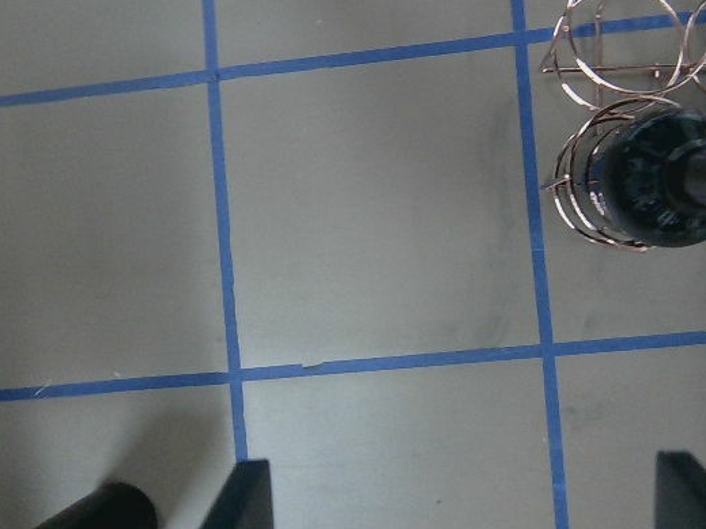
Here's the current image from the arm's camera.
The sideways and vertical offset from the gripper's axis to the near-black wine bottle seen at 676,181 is 104 millimeters to the right and 72 millimeters up.
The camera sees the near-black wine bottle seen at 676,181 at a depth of 277 millimeters.
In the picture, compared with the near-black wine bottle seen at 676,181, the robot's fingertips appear lower.
